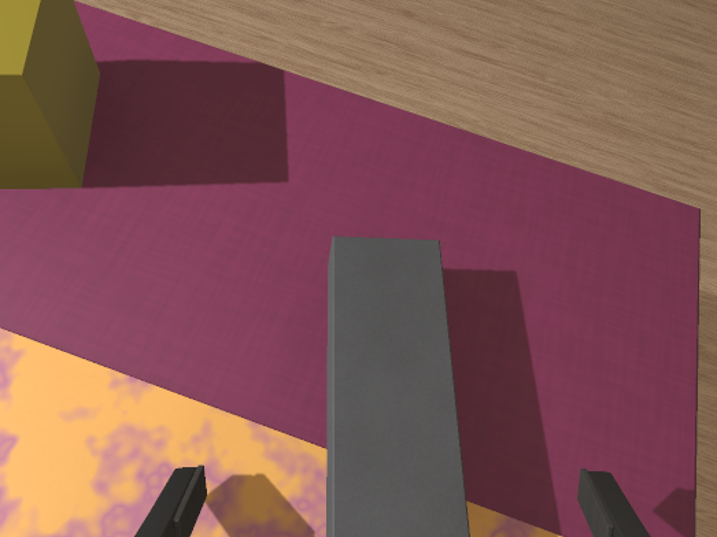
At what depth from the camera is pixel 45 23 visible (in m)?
0.181

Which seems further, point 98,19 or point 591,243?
point 98,19

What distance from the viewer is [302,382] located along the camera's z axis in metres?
0.192

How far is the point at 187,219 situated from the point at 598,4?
1.352 meters

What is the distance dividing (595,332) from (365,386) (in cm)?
9.6

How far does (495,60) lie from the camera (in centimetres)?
115.5

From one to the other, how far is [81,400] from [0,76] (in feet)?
0.319

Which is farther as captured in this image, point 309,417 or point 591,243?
point 591,243

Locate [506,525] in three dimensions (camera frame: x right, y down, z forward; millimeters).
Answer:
(45, 77, 179)

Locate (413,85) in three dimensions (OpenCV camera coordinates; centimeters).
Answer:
(10.5, -35.1, 109.8)

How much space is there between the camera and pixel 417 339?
0.579 feet

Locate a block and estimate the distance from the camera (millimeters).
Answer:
[391,403], 167 millimeters

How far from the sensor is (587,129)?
3.609 ft

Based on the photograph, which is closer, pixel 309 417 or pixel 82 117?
pixel 309 417

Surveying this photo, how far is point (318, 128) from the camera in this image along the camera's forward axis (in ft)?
0.785

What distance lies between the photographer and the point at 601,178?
0.245 metres

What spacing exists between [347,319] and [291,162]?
0.269 ft

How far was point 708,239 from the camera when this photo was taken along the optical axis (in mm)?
1016
